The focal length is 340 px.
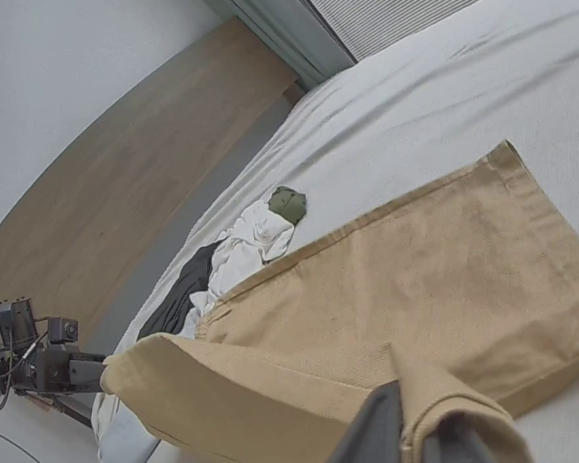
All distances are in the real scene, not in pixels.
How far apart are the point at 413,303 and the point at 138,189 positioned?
1.039 m

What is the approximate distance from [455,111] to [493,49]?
7.18 inches

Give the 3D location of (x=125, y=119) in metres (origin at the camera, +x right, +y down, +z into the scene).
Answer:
(-0.558, -0.353, 1.106)

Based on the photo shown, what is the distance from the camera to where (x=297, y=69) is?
1.406m

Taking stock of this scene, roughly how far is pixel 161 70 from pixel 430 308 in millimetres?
1269

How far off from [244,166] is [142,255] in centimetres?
50.9

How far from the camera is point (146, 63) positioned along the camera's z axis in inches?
48.28

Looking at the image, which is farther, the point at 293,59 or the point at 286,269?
the point at 293,59

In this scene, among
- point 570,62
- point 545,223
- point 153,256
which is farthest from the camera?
point 153,256

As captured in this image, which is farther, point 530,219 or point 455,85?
point 455,85

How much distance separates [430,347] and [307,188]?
0.467 meters

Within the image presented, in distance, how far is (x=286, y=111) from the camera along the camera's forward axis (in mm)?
1481

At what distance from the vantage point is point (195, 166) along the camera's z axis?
1.200m

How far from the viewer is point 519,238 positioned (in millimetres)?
212

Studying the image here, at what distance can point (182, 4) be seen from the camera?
1.318 m

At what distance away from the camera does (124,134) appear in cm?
110.1

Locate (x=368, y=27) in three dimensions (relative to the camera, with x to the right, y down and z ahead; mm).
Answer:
(267, -807, 1192)

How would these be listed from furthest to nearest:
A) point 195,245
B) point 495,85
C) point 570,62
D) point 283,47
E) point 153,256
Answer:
1. point 283,47
2. point 153,256
3. point 195,245
4. point 495,85
5. point 570,62

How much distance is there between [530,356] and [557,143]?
0.210 m

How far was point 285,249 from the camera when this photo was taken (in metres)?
0.547

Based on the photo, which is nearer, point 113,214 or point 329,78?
point 113,214

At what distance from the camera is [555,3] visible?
40.4 centimetres

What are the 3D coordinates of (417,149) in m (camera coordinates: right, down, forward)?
(0.167, -0.111, 0.425)
